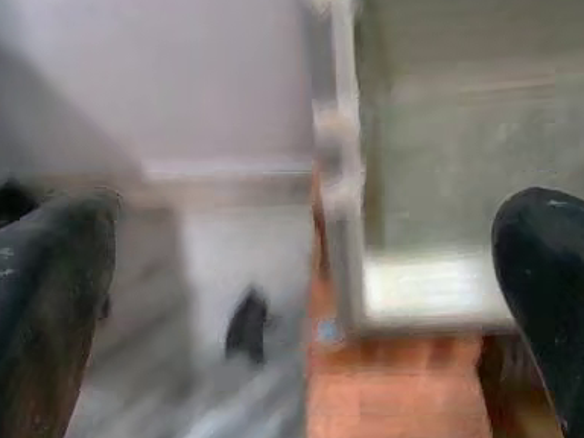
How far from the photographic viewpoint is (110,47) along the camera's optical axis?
923mm

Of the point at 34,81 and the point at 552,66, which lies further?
the point at 34,81

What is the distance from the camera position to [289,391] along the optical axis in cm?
89.0

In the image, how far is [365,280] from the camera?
64.7cm

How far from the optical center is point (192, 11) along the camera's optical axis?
2.874ft

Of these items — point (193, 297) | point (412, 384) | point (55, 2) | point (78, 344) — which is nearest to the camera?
point (78, 344)

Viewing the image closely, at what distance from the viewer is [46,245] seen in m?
0.074

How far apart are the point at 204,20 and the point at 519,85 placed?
50.3 cm

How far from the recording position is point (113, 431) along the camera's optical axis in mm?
877

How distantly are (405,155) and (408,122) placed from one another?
0.147 feet

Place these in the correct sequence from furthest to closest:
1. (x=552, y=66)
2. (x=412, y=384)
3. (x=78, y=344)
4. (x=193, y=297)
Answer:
1. (x=193, y=297)
2. (x=412, y=384)
3. (x=552, y=66)
4. (x=78, y=344)

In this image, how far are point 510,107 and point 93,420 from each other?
0.708 meters

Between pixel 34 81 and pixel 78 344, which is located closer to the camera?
pixel 78 344

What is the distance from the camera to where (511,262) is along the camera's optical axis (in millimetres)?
95

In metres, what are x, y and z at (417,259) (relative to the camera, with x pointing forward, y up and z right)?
(0.724, -0.047, 0.146)

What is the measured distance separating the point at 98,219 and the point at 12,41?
0.959 metres

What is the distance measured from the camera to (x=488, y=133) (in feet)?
1.943

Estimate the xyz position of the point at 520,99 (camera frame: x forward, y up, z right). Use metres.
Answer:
(0.559, 0.108, 0.207)

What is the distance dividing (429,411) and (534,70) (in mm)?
403

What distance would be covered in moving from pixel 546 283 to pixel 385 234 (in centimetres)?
62.3

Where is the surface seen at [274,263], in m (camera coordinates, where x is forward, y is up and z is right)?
(1.036, -0.075, -0.030)

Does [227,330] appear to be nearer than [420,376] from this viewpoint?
No

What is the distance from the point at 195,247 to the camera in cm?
108.0
